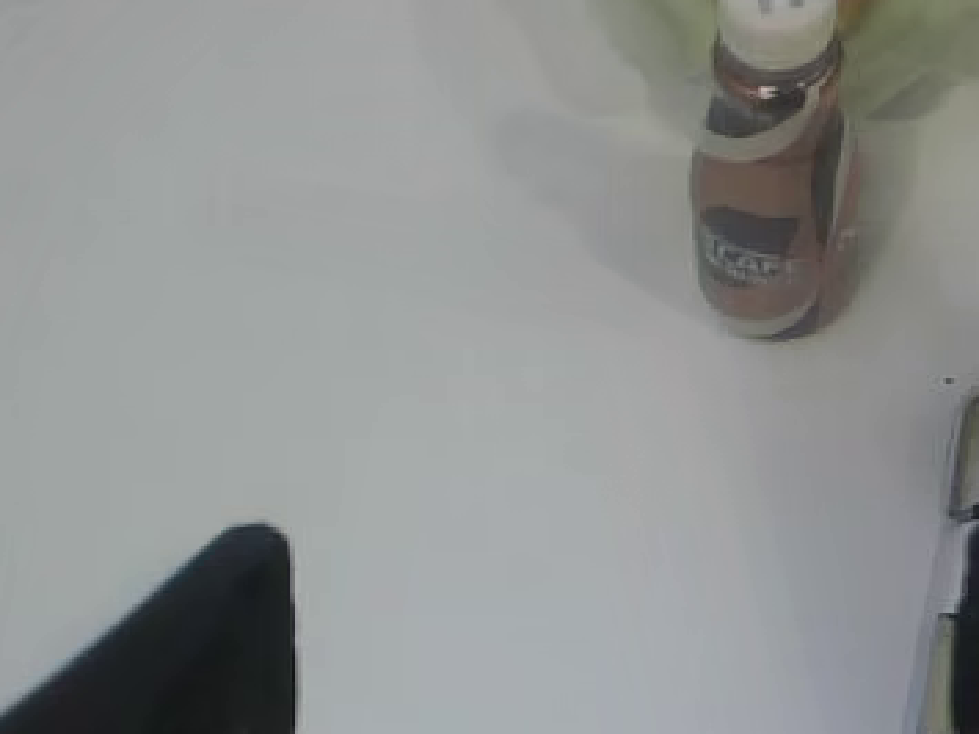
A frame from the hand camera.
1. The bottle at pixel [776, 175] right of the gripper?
Yes.
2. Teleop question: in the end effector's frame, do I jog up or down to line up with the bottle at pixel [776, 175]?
Down.
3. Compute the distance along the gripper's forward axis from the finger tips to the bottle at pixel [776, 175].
28.6 cm.
